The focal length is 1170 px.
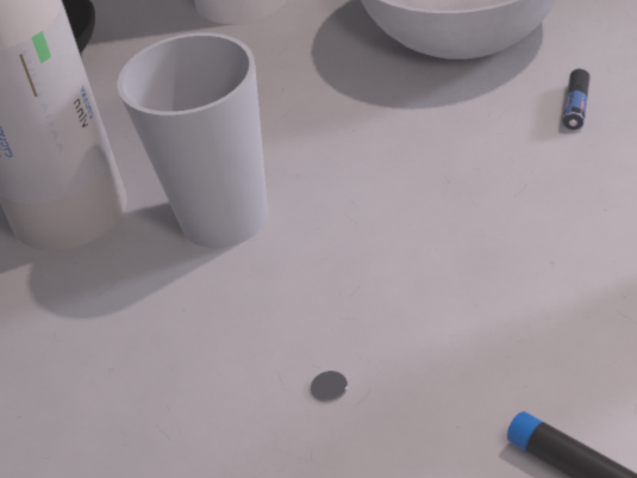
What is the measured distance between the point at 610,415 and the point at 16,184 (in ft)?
1.223

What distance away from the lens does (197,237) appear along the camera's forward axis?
2.398 feet

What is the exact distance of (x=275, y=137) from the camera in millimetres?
805

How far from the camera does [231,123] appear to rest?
66.4cm

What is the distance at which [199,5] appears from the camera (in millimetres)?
923

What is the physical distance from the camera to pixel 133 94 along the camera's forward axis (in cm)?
69.3

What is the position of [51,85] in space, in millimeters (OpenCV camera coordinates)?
(-152, -88, 679)

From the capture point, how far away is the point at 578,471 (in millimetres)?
563

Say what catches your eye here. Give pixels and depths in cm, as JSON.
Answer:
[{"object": "cup", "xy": [204, 140], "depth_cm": 66.3}, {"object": "coin", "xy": [329, 386], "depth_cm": 63.7}, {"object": "battery", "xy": [576, 99], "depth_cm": 76.7}]

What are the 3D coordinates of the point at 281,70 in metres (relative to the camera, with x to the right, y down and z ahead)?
(-0.027, -0.123, 0.862)

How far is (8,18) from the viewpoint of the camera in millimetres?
641

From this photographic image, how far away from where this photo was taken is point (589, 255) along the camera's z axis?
683 millimetres
